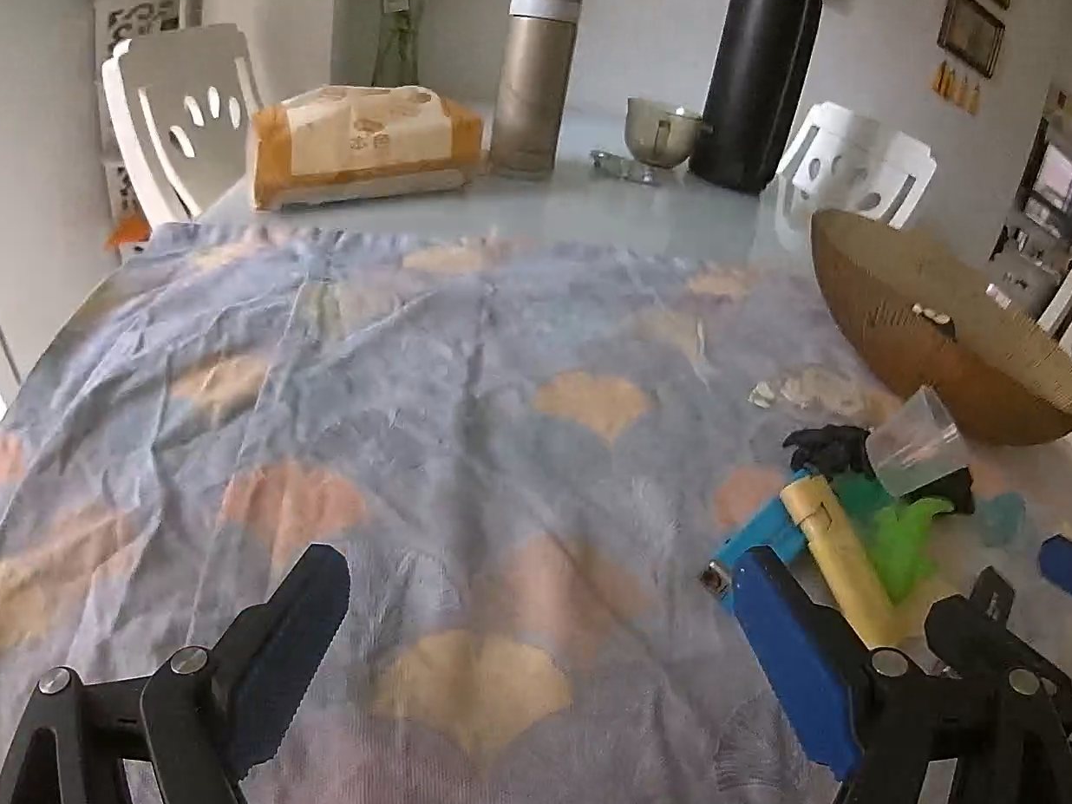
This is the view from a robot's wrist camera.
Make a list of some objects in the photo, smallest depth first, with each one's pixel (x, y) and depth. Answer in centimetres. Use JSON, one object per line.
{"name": "green plastic toy", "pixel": [897, 543], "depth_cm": 16.9}
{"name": "clear plastic cup", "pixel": [922, 444], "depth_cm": 17.1}
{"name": "yellow cylindrical tube", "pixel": [810, 501], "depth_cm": 17.9}
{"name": "blue plastic tool", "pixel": [773, 527], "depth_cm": 18.3}
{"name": "white plastic chair", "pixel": [181, 103], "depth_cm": 45.5}
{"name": "metal cup", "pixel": [657, 134], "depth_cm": 58.8}
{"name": "white plastic chair", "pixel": [840, 158], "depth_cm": 78.4}

